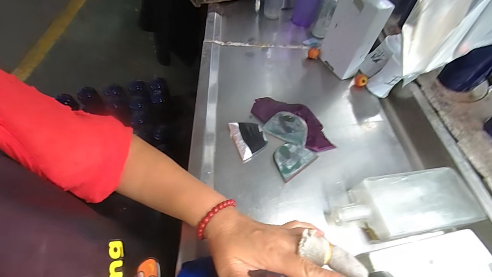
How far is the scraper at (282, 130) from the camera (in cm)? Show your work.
Endpoints: (264, 123), (305, 142)
Actual span ≈ 8.9 cm
Span in pixels = √((305 - 264)² + (142 - 123)²) = 45 px
Focal length ≈ 230 px
Depth = focal length × actual span / span in pixels = 230 × 8.9 / 45 = 45.5 cm
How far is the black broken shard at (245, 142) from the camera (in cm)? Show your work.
Endpoints: (230, 122), (248, 160)
Actual span ≈ 8.2 cm
Span in pixels = √((248 - 230)² + (160 - 122)²) = 42 px
Depth = focal length × actual span / span in pixels = 230 × 8.2 / 42 = 44.9 cm
